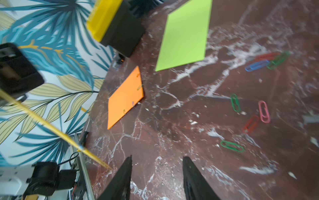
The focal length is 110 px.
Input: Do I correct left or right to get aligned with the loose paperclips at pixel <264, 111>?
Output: right
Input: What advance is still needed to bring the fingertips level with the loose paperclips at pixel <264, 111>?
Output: 6.8 cm
